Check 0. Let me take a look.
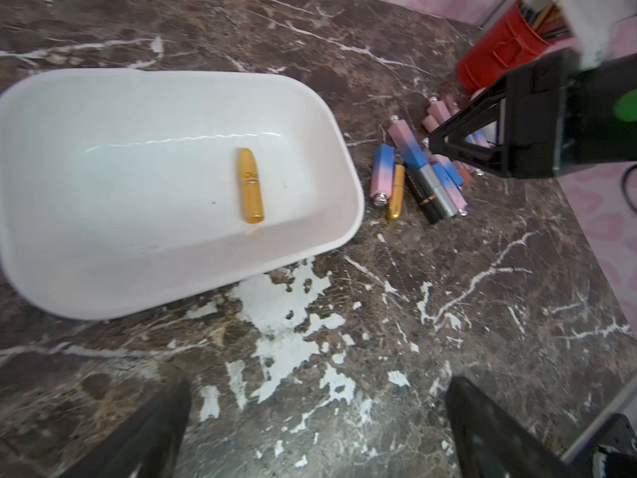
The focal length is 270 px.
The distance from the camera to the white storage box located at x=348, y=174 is 256 mm.
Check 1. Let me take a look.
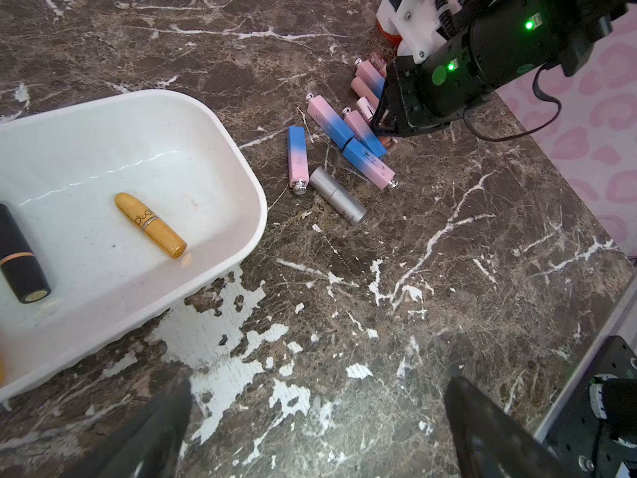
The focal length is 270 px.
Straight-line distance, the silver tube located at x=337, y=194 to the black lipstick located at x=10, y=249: 279 mm.
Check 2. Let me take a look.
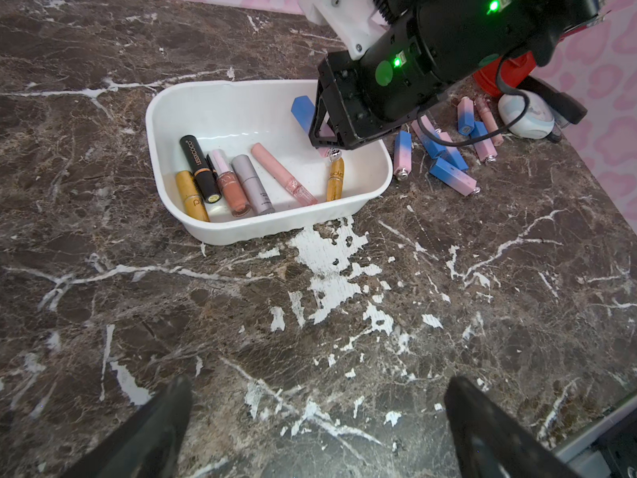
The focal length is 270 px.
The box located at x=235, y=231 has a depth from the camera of 244 mm.
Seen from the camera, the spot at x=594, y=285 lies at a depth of 406 mm.
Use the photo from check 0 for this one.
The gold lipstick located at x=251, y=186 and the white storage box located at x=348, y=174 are 94 mm apart.
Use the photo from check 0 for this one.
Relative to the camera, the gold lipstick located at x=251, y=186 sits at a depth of 258 mm.
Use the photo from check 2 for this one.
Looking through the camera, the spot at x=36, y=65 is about 319 mm away.
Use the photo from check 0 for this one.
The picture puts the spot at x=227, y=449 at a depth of 209 mm.
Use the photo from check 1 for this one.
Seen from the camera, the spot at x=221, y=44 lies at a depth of 360 mm.
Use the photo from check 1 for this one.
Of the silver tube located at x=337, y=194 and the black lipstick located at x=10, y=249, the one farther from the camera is the silver tube.
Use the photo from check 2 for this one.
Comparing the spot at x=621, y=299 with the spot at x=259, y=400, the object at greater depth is the spot at x=621, y=299.
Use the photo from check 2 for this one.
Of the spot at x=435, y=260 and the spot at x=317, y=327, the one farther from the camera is the spot at x=435, y=260.
